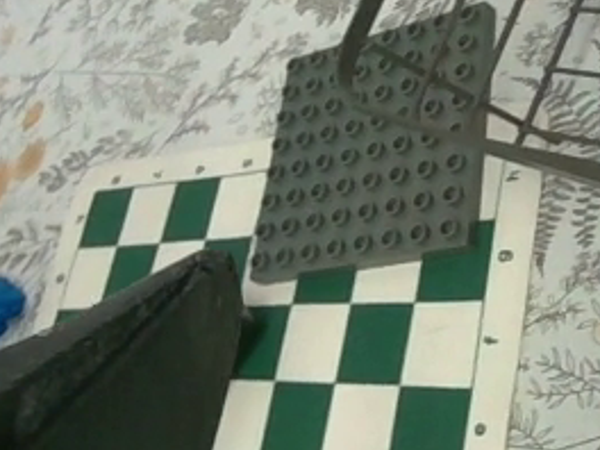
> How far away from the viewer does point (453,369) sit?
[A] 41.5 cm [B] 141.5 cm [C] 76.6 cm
A
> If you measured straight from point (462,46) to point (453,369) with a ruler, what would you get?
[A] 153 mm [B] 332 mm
A
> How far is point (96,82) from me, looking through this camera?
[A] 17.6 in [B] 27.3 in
B
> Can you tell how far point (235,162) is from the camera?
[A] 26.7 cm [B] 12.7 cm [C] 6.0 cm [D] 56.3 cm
D
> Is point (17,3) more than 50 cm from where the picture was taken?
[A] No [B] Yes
B
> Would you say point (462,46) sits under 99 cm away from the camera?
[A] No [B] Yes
B
